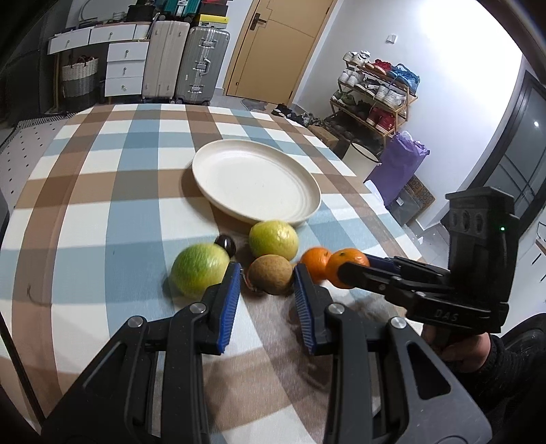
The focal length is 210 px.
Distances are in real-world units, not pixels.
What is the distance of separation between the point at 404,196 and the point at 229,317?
5.421 feet

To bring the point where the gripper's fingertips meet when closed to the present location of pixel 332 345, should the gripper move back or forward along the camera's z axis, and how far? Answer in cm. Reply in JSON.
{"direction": "back", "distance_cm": 6.4}

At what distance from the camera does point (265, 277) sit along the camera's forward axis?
12.0 cm

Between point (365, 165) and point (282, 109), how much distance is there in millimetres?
1269

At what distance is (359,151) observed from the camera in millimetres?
1236

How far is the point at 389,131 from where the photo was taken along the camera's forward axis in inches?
51.77

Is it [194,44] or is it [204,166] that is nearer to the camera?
[204,166]

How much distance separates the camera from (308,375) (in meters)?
0.15

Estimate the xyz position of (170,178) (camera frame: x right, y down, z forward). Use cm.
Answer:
(-13.7, -5.2, 27.3)

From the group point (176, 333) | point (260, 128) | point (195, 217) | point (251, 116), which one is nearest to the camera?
point (176, 333)

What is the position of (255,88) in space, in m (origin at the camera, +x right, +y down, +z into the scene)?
(-0.146, -1.545, 2.245)

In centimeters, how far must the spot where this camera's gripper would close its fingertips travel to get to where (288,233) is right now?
8.4

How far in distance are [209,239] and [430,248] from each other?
1.86 meters

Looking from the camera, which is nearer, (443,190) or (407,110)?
(443,190)

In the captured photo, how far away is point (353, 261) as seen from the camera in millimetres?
166

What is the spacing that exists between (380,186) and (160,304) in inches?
61.42

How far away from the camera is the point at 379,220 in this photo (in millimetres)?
392

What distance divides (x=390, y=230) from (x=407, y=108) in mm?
1447

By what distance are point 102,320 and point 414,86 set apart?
190.8cm

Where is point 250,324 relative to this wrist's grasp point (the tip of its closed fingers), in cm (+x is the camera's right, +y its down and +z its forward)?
(-1.5, 6.7, 4.4)

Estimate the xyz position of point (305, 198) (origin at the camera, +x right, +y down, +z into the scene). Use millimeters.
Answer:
(62, -25, 334)

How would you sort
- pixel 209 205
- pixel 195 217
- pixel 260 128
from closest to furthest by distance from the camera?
1. pixel 195 217
2. pixel 209 205
3. pixel 260 128

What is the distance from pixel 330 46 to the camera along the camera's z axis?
1888mm

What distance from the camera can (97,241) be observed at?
167mm

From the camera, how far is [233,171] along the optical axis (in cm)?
32.3

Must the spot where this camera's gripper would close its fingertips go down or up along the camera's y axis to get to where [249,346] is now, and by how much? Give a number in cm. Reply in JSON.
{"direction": "down", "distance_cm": 8.1}

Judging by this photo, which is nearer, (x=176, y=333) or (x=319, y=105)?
(x=176, y=333)
